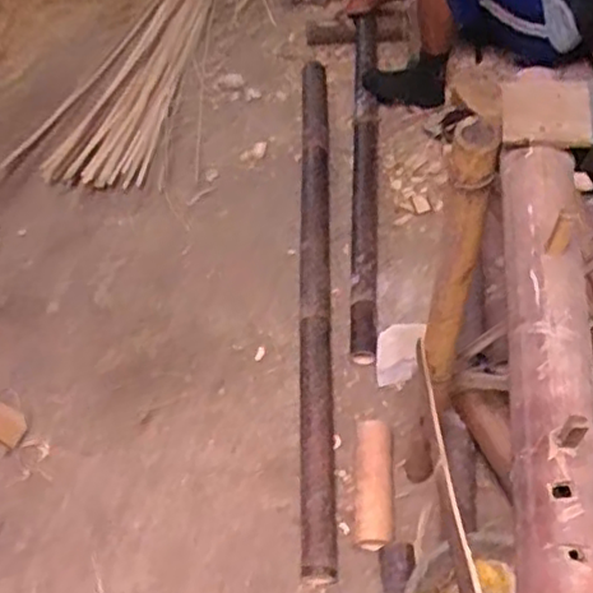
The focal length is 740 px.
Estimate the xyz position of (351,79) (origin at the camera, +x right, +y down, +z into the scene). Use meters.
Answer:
(0.176, -0.685, 2.375)

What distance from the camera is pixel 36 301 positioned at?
70.09 inches

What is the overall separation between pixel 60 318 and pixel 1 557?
0.56 m

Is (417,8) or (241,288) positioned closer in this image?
(241,288)

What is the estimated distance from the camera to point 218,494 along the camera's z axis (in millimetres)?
1458

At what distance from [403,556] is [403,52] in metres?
1.60

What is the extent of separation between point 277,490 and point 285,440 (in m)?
0.12

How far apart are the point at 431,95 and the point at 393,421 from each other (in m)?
1.10

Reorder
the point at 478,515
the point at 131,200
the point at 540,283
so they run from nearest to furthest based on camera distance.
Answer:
1. the point at 540,283
2. the point at 478,515
3. the point at 131,200

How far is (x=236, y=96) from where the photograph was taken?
2316mm

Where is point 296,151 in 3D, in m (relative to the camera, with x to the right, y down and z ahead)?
(0.002, -0.419, 2.171)

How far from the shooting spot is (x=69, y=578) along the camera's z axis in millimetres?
1400

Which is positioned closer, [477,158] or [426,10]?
[477,158]

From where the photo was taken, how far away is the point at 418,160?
2085 millimetres

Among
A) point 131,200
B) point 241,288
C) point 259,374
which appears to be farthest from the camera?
point 131,200

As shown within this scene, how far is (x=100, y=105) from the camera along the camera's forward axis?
7.686ft

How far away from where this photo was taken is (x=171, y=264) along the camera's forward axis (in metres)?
1.96

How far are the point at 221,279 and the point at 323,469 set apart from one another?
0.63 metres

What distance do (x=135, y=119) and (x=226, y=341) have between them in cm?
95.7

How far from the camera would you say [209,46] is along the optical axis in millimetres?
2821

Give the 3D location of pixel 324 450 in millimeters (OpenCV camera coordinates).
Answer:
(57, 313, 1495)

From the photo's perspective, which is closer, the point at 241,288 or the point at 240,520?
the point at 240,520

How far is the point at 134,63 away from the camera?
2715 mm
